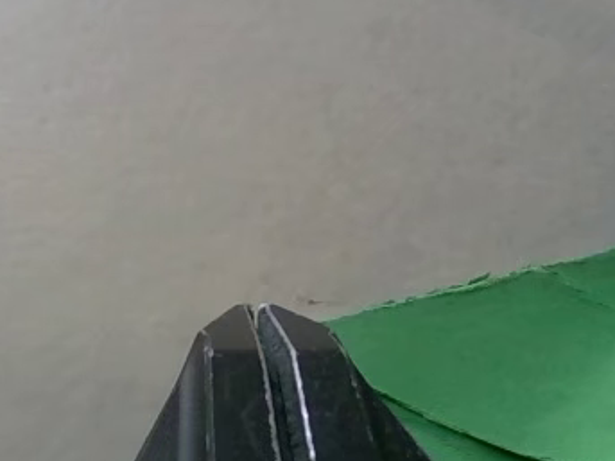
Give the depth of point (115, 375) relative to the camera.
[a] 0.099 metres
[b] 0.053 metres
[a]
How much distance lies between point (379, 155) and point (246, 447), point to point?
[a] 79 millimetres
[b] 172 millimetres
[a]
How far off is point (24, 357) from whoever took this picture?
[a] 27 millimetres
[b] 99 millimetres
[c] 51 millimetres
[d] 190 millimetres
[b]
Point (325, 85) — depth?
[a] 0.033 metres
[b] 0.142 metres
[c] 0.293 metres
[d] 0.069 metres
[b]
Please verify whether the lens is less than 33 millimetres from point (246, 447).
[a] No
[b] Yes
[a]
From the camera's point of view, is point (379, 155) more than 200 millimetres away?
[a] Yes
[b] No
[b]
